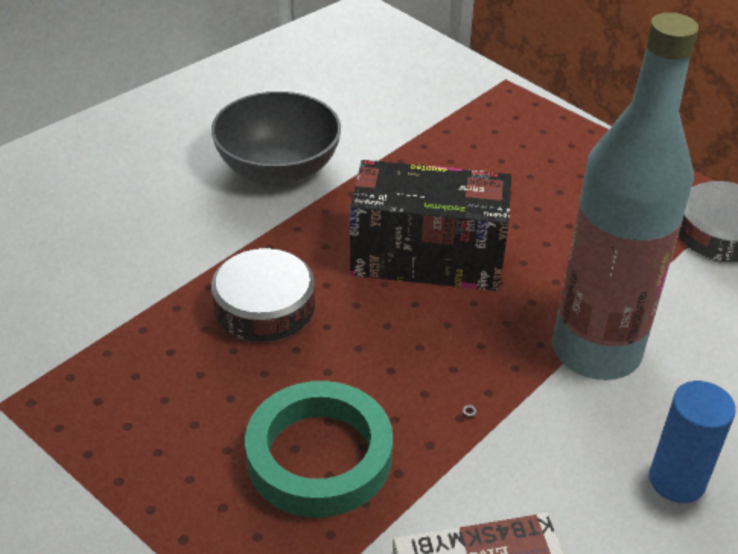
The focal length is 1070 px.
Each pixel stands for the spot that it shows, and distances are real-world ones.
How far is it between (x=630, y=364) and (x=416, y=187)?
232mm

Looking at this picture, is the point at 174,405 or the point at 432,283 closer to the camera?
the point at 174,405

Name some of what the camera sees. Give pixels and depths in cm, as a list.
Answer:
- cylinder (691, 440): 72.3 cm
- bottle (629, 216): 74.2 cm
- box (429, 224): 88.9 cm

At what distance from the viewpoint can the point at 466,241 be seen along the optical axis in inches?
35.29

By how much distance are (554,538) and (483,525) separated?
0.049 metres

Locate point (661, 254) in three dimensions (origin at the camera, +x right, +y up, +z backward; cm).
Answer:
(21.3, 1.6, -77.1)

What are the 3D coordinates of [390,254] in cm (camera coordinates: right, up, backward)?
(1.8, 1.9, -91.8)

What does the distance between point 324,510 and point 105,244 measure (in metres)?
0.355

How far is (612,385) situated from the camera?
853mm

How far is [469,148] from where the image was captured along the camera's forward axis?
1085 millimetres

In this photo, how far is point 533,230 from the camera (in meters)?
0.992

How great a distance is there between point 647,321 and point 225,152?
16.38 inches

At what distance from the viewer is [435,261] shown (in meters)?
0.916

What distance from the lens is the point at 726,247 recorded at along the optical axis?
946mm

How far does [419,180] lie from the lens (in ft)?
3.007

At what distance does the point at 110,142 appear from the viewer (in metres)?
1.080
